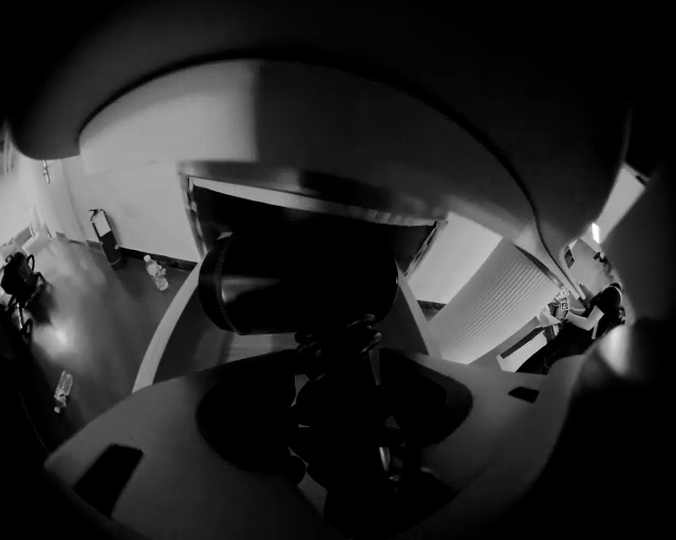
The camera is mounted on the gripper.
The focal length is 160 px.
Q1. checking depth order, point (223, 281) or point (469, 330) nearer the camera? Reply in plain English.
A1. That's point (223, 281).

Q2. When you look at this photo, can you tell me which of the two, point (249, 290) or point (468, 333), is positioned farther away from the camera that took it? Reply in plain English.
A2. Point (468, 333) is further away.

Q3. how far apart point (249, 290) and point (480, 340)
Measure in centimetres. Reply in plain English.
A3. About 68.1 centimetres.

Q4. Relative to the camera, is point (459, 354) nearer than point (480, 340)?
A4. No

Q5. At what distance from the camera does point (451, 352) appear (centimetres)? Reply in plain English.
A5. The camera is 50.5 centimetres from point (451, 352).

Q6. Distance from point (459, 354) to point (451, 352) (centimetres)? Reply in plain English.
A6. 3.6 centimetres or so.

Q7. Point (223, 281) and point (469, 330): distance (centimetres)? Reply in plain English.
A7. I'd say 67.6 centimetres.

